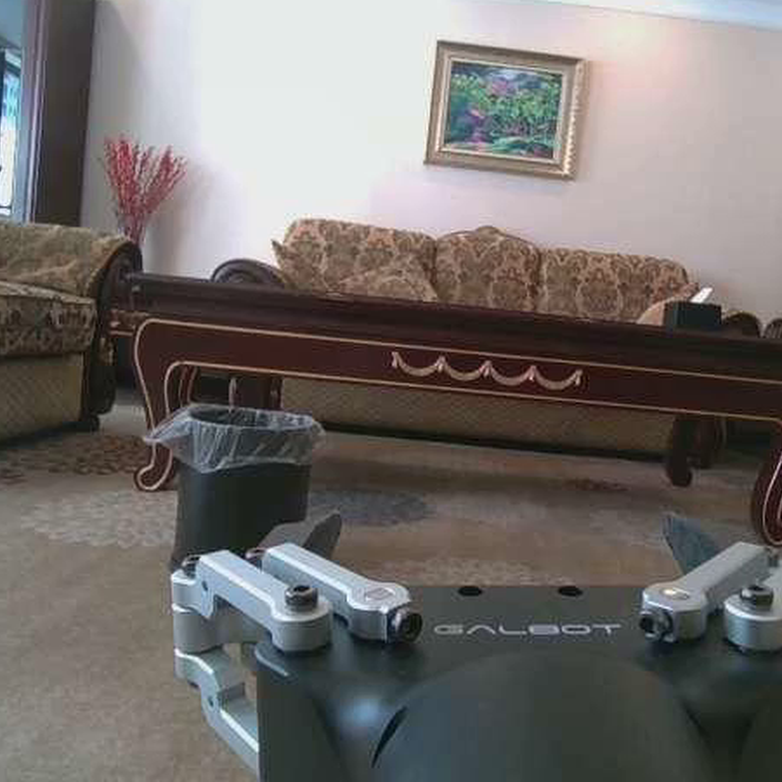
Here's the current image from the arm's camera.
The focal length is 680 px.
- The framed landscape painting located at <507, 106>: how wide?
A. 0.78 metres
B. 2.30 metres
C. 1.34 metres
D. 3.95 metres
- A. 0.78 metres
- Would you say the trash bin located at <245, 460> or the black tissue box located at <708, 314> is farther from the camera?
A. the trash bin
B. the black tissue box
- B. the black tissue box
